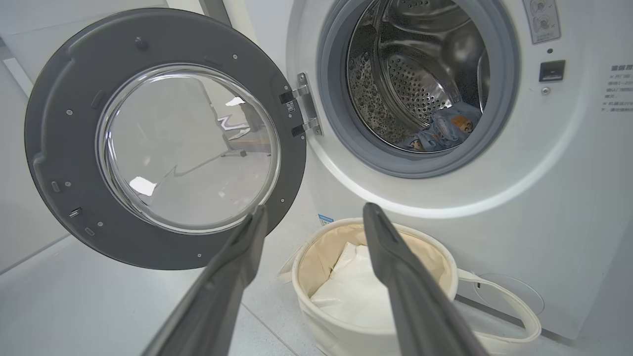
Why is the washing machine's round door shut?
It isn't shut; it's wide open.

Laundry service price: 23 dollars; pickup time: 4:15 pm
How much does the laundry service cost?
The laundry service costs 23 dollars.

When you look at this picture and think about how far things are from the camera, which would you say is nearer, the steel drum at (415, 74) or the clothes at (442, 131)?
clothes

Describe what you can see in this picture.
My two gripper fingers point toward a white front-loading washing machine with its round door open and some fabric in the drum, and a cream basket holding white cloth sits on the floor in front of it.

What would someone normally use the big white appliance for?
It is normally used for washing clothes and other laundry.

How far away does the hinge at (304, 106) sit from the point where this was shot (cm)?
54.2

